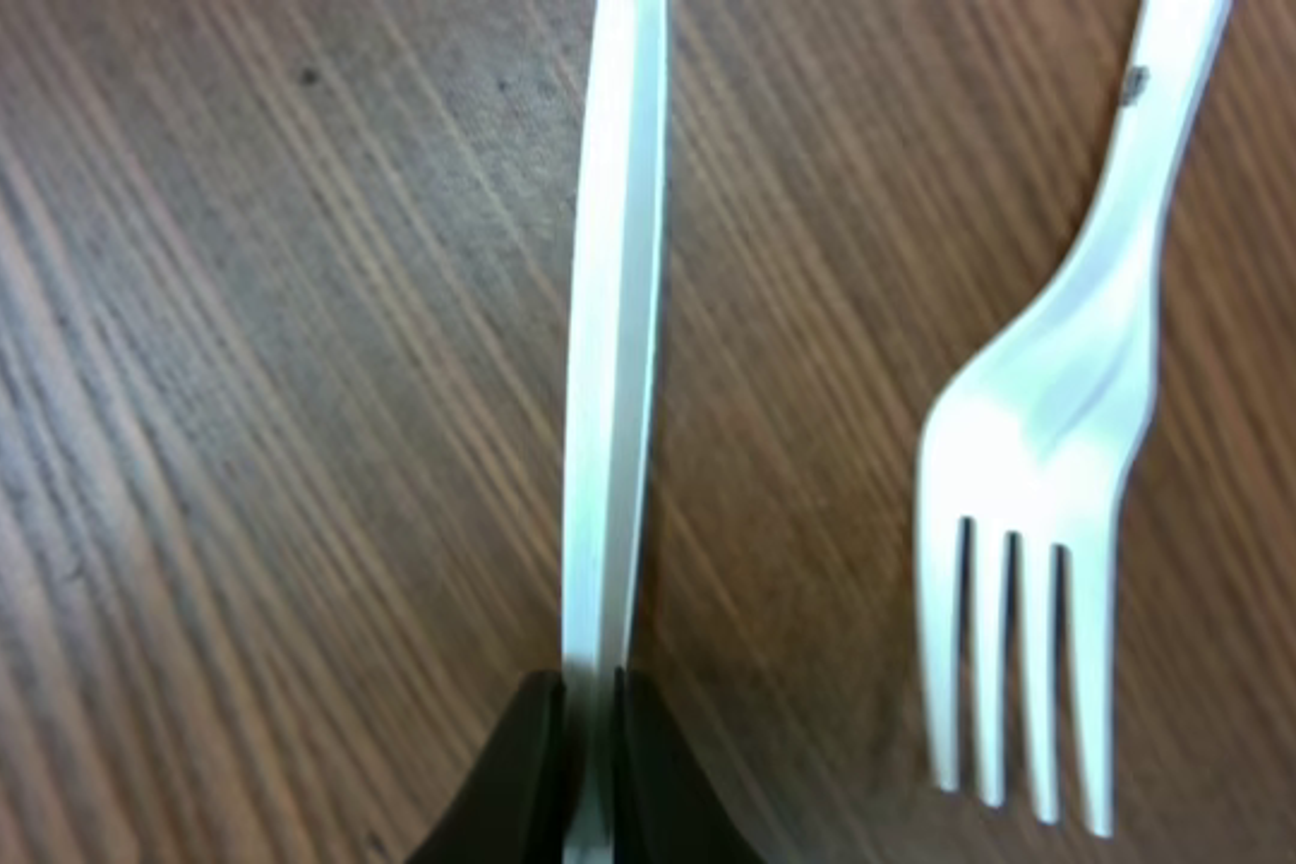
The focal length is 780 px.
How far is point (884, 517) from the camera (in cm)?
10.2
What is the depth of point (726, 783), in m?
0.103
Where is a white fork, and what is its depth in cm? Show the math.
Position in the image: (1040, 411)
Opposite edges: (948, 387), (1150, 415)
Size in pixels = √((1150 - 948)² + (415 - 387)²) = 204 px
Real size ≈ 2.7 cm
Depth = focal length × real size / size in pixels = 780 × 2.7 / 204 = 10.3 cm
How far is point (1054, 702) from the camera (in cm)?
10.3
